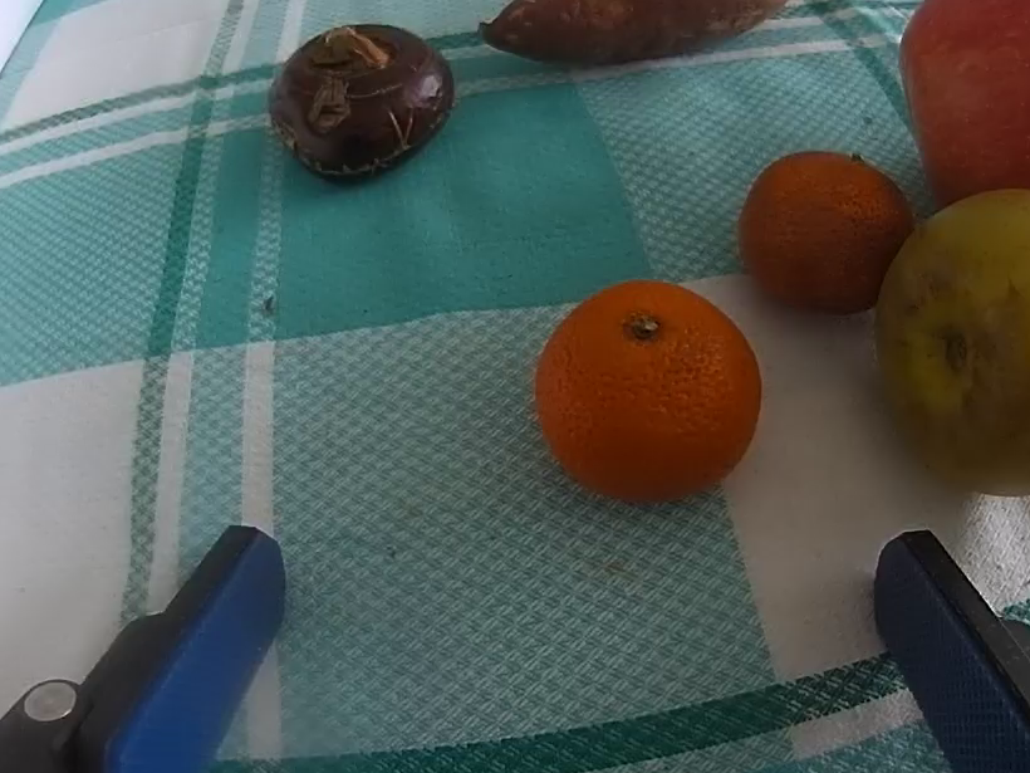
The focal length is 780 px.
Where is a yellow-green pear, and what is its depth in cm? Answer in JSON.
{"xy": [1018, 341], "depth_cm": 9.5}
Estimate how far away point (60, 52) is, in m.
0.215
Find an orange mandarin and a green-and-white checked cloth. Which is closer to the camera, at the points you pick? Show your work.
Orange mandarin: pixel (648, 391), depth ≈ 10.8 cm
Green-and-white checked cloth: pixel (459, 197), depth ≈ 16.2 cm
Depths: 10.8 < 16.2
Closer to the camera: orange mandarin
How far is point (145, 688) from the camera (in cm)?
7.1
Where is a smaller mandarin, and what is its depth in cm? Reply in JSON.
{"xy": [820, 230], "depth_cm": 12.8}
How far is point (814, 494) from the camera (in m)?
0.121
